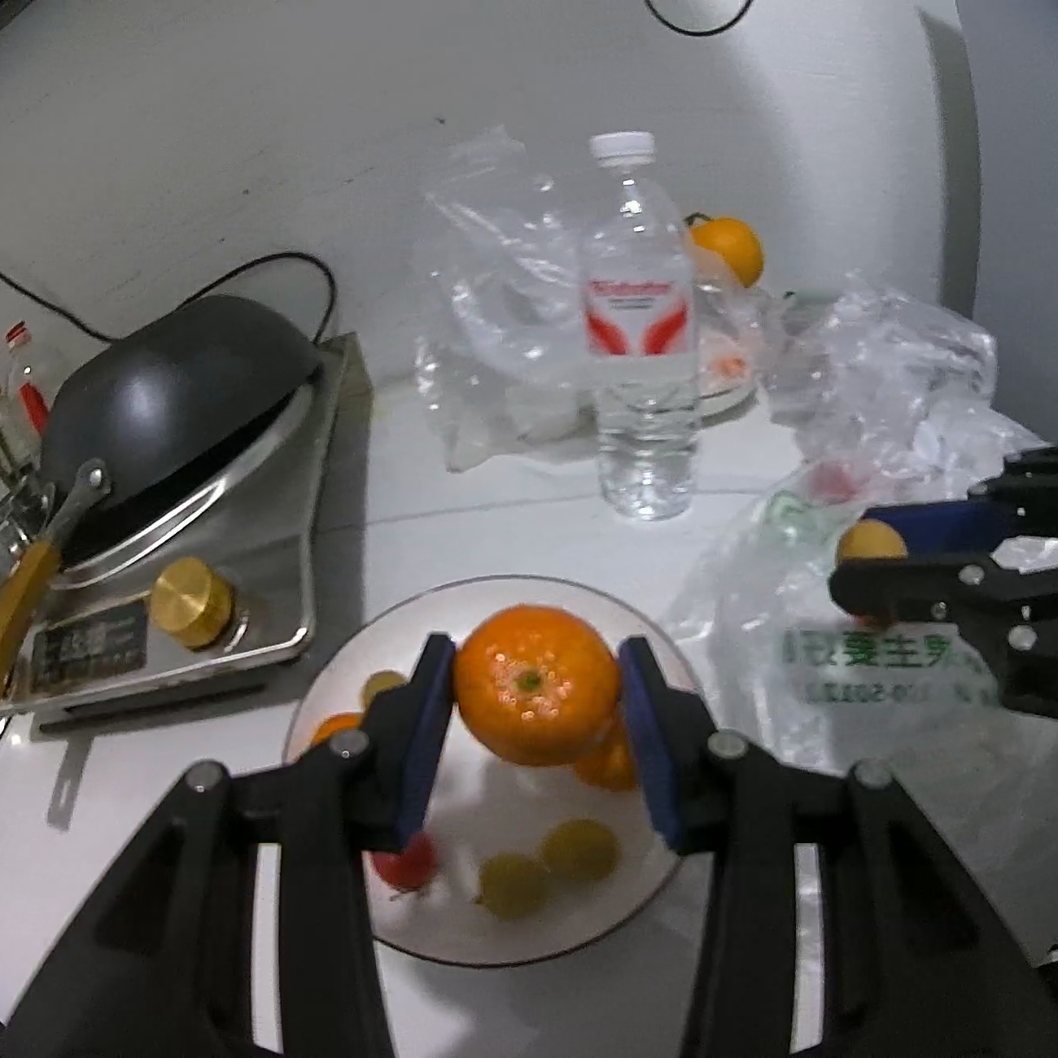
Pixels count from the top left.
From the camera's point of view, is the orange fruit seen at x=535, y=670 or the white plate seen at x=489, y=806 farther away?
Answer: the white plate
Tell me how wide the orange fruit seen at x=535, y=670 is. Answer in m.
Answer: 0.037 metres
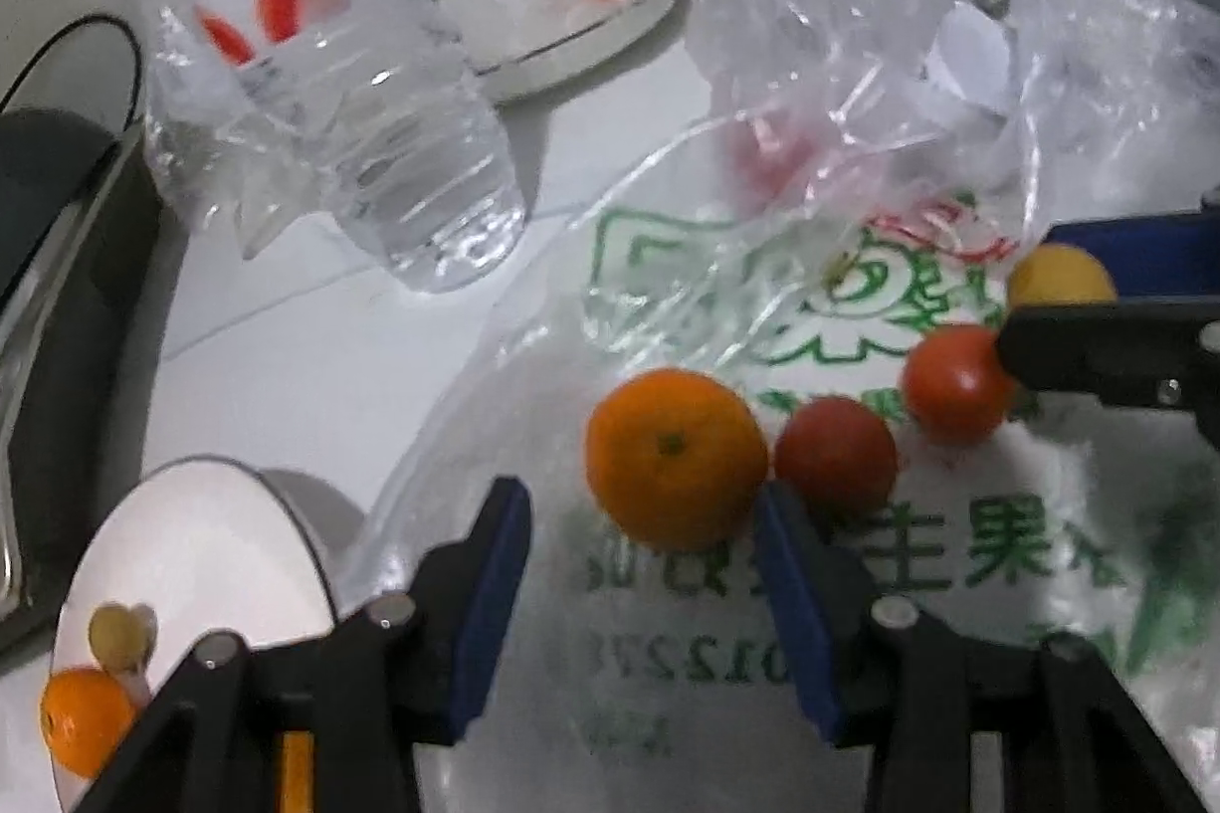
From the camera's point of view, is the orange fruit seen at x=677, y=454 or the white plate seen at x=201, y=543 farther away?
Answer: the white plate
